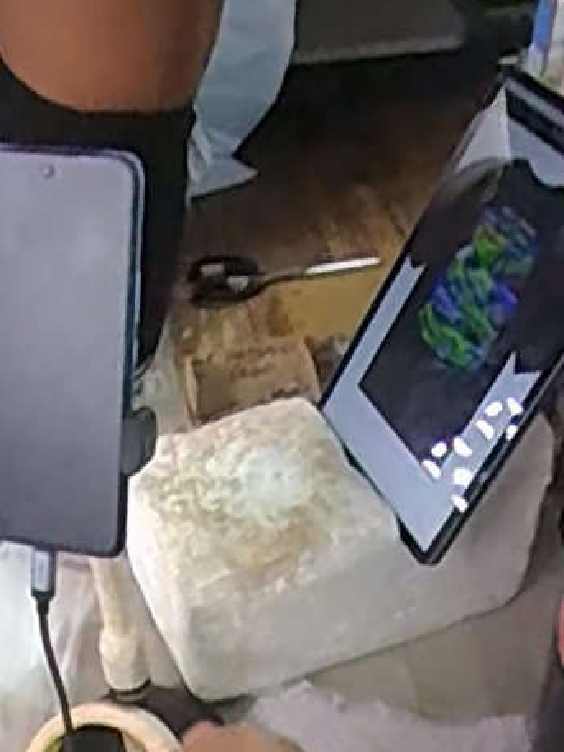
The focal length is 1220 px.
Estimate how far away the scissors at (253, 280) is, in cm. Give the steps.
Opposite edges: (187, 280), (379, 265)
True size across the line of sight ≈ 18.3 cm
Apparent size = √((379 − 187)² + (280 − 265)²) = 193 px
Depth = focal length × true size ÷ apparent size = 1220 × 18.3 ÷ 193 = 115.7 cm
